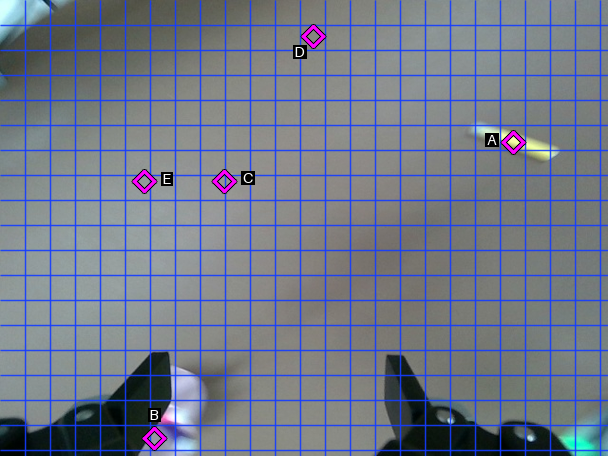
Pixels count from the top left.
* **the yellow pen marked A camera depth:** 542 millimeters.
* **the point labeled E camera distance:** 496 millimeters.
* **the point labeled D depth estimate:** 506 millimeters.
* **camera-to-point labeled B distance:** 511 millimeters.
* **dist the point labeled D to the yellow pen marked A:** 329 millimeters.
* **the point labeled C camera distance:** 507 millimeters.
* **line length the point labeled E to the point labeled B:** 358 millimeters.
